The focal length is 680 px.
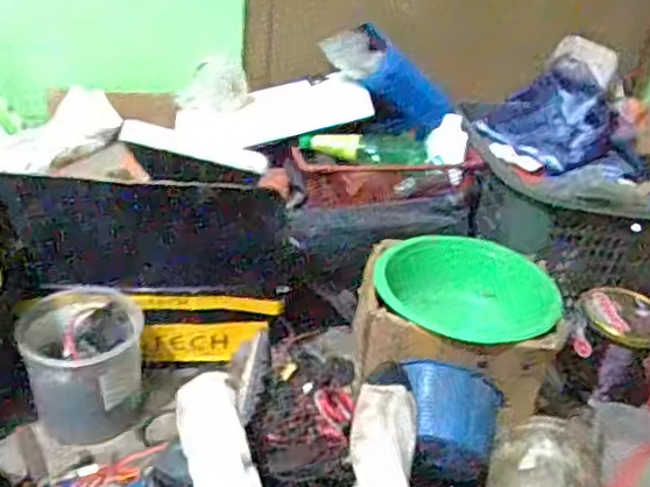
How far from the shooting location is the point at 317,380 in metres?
1.10

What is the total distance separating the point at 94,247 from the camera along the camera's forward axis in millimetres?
1021

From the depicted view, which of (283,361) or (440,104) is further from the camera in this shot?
(440,104)

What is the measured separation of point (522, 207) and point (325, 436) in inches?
20.43

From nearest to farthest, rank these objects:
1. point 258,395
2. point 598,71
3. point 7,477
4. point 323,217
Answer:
1. point 7,477
2. point 258,395
3. point 323,217
4. point 598,71

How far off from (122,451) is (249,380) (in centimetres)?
20.7

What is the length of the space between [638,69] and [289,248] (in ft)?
2.87

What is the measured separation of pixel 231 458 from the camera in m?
0.79

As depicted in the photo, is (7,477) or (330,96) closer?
(7,477)

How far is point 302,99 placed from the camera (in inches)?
47.45

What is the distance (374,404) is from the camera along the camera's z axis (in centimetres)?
83.0

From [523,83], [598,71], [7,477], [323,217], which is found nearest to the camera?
[7,477]

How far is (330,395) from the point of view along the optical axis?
1.04 meters

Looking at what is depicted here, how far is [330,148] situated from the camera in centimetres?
117.5

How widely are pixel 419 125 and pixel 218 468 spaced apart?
0.69 metres

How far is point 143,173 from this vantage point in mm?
1038

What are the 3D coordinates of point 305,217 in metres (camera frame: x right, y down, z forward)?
(-0.033, -0.045, 1.177)

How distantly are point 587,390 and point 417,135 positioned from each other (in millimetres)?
512

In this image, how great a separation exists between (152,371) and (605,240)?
78.4cm

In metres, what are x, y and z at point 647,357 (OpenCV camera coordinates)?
(0.509, 0.180, 1.075)

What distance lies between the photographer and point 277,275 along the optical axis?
3.675 feet

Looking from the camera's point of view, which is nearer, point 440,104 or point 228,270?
point 228,270

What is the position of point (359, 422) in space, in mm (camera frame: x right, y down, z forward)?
(42, 218, 831)
